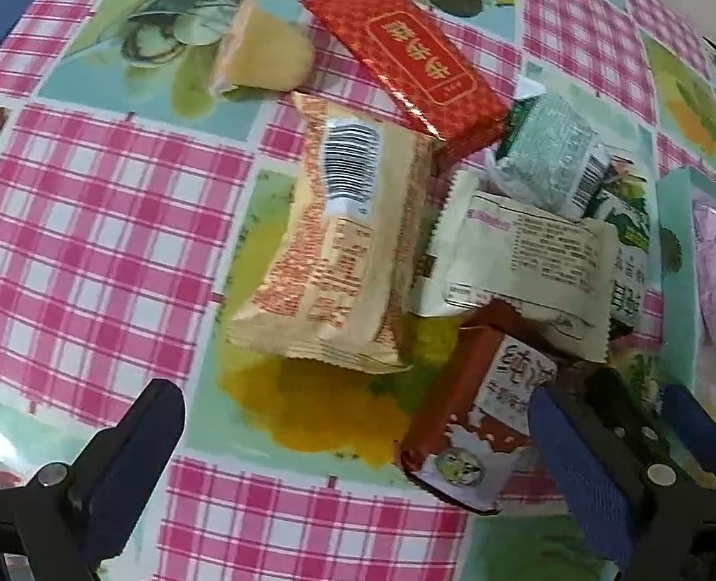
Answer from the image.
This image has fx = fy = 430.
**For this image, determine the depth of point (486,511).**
14.5 cm.

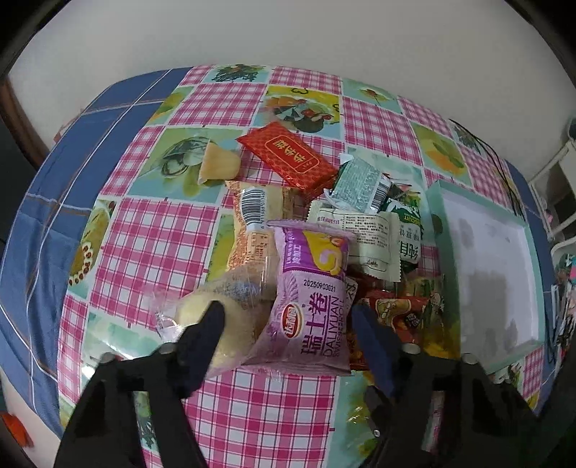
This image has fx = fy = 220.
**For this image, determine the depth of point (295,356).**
10.6 cm.

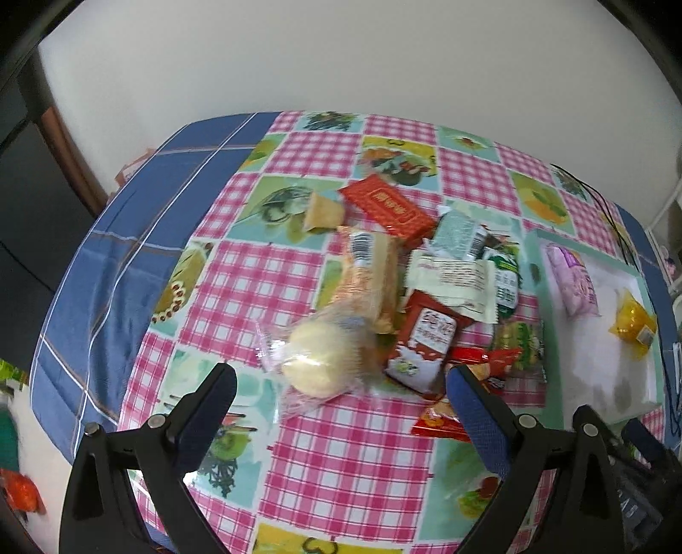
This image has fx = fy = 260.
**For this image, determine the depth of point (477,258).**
23.1 cm.

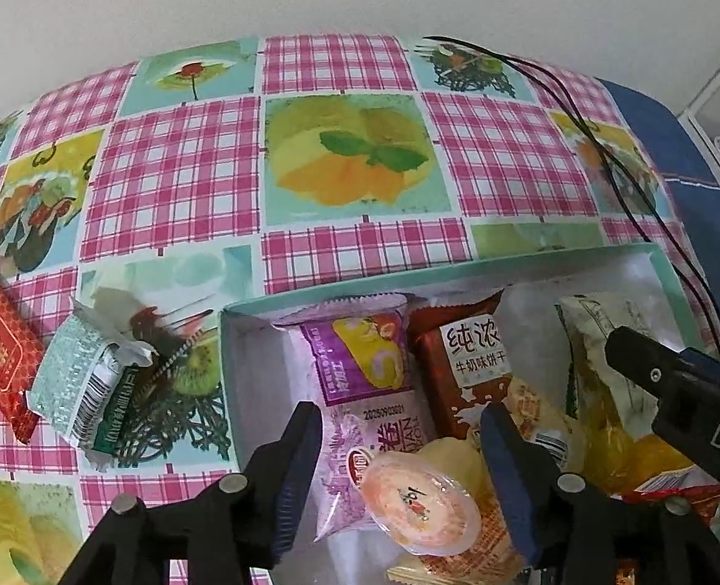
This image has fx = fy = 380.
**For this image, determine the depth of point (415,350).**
17.1 cm.

